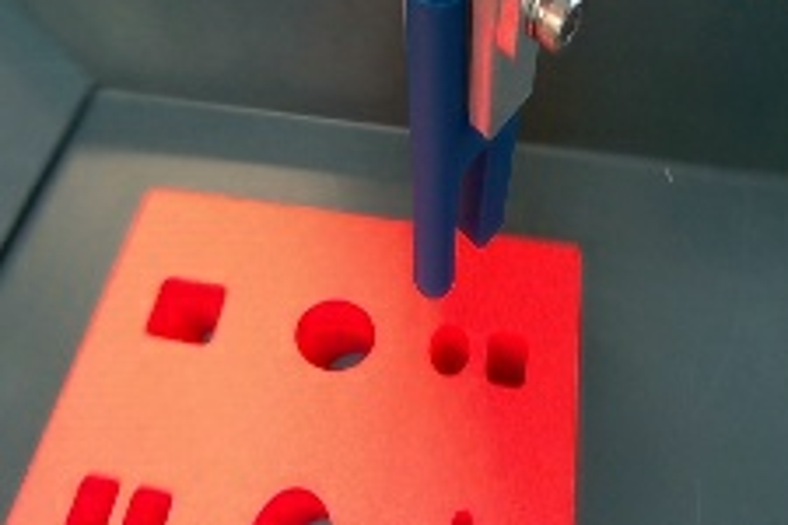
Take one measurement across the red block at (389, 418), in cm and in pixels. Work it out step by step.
Physical span ≈ 22.8 cm
Opposite edges: (57, 411), (575, 423)
Span in the image = √((575 − 57)² + (423 − 411)²) = 518 px
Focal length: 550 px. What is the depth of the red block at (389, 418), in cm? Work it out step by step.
Distance = focal length × physical span ÷ span in the image = 550 × 22.8 ÷ 518 = 24.2 cm
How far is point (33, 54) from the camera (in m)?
0.379
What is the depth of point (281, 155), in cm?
36.0
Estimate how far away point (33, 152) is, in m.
0.364
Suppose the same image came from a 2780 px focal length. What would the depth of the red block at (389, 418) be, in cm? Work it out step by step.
Distance = focal length × physical span ÷ span in the image = 2780 × 22.8 ÷ 518 = 122.4 cm
